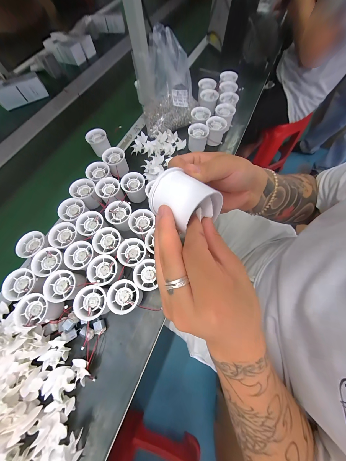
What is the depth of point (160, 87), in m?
0.368
